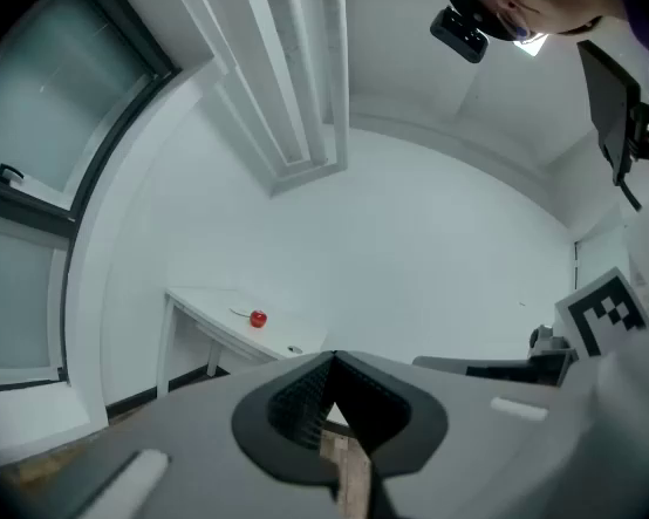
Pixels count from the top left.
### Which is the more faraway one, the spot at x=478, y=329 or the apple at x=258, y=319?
The spot at x=478, y=329.

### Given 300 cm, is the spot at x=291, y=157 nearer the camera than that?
Yes.

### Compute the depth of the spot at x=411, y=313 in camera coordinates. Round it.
110 cm.

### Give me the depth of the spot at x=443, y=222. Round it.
119 cm.

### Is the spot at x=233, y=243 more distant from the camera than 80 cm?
Yes.

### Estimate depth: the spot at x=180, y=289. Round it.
79 cm.

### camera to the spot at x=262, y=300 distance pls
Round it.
126 cm.

